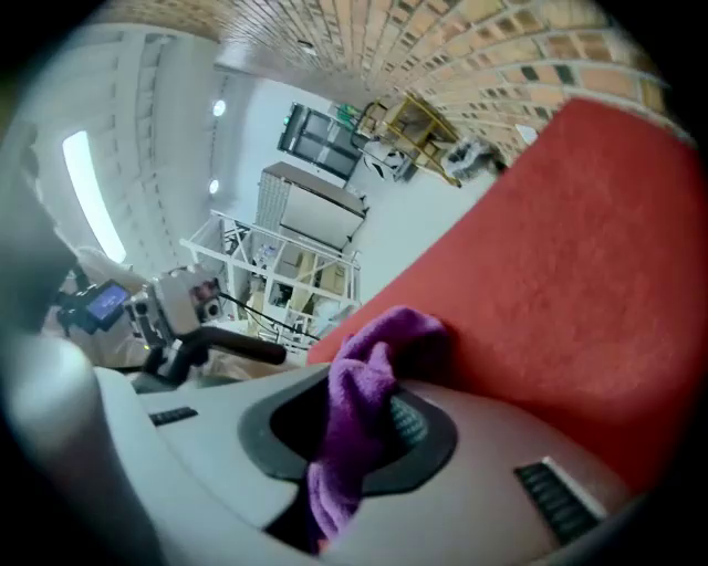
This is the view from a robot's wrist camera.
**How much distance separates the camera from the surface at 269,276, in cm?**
Approximately 140.3 cm.

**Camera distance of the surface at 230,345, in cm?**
Its depth is about 13.4 cm.

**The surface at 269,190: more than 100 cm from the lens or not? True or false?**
True

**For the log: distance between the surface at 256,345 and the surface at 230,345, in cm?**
roughly 2.5 cm

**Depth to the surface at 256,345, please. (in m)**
Depth: 0.146 m.

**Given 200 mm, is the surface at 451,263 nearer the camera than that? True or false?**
True

